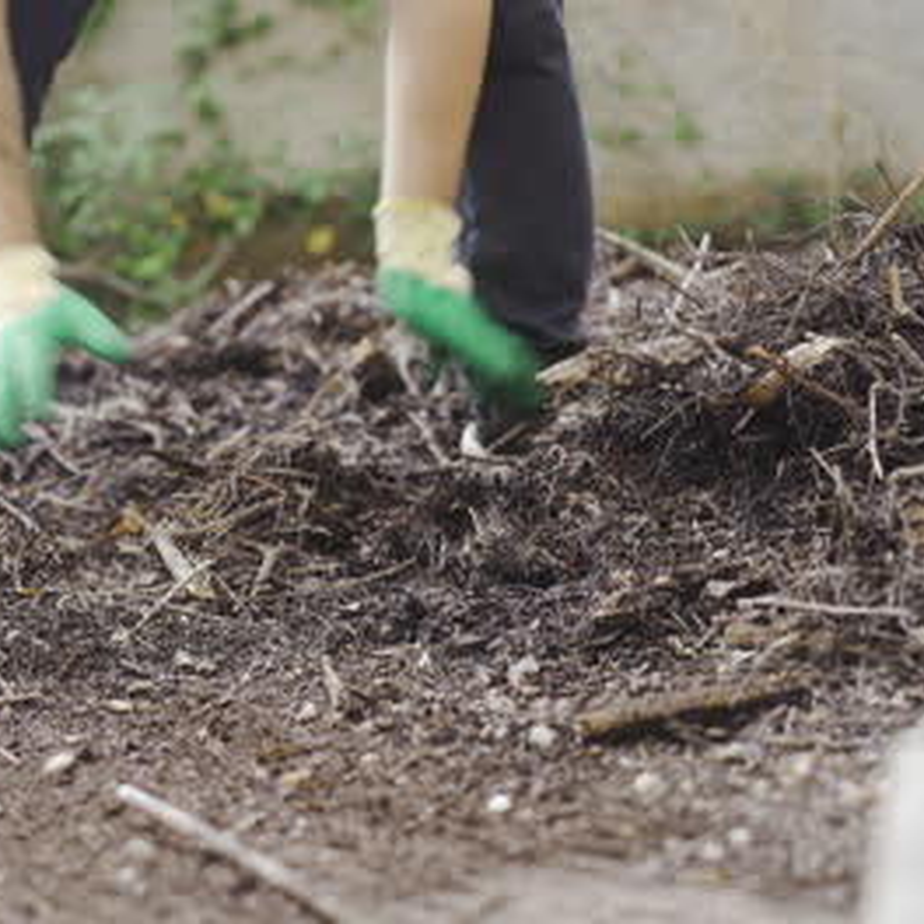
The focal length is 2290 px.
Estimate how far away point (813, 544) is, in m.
1.682
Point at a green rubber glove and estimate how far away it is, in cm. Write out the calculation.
Pixel: (449, 302)
Endpoints: (379, 208), (526, 407)
Size in pixels = √((526 - 379)² + (407 - 208)²) = 247 px
True size ≈ 20.2 cm
Distance from the camera = focal length × true size / size in pixels = 2290 × 20.2 / 247 = 187.3 cm
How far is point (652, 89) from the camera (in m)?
2.811
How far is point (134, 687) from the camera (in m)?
1.733
